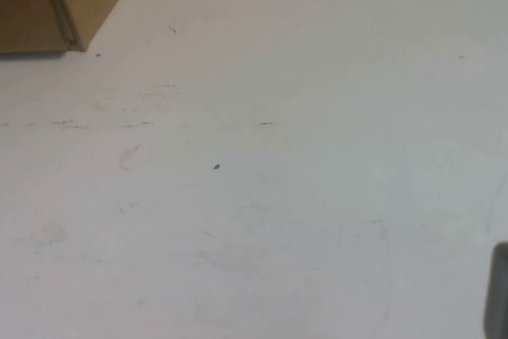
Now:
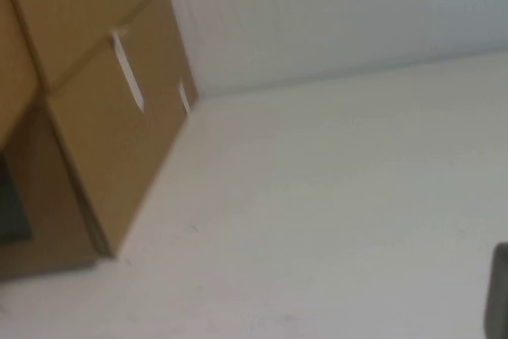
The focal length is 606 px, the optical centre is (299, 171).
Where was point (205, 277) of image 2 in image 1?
[180, 77]
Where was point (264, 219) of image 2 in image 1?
[247, 27]
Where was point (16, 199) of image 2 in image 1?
out of view
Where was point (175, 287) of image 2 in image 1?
[148, 84]
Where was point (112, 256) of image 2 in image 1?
[81, 47]
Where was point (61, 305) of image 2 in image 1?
[25, 90]
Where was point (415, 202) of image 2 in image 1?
[411, 25]
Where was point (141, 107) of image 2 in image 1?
out of view
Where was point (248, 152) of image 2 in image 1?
out of view
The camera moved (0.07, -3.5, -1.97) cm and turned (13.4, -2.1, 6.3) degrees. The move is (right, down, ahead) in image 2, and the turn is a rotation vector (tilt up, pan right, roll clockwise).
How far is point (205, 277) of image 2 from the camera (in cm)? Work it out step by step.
Match in image 1: (180, 77)
Lens distortion: small
With the camera's turn undone = (180, 77) rotated by (-13.4, 2.1, -6.3) degrees = (202, 232)
Disparity in y = 232 - 277 = -45 px
Pixels from centre = 232 - 171 = 61 px
Depth = (focal length × move down - pixels from centre × move ahead) / disparity = (606 × (-3.5) - 61 × (-1.97)) / (-45) = (-2121 - (-120.17)) / (-45) = -2000.83 / (-45) = 44.5 cm
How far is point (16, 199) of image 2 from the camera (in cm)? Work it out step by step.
Match in image 1: out of view, so can't triangulate
Depth by eye ≈ 47.6 cm
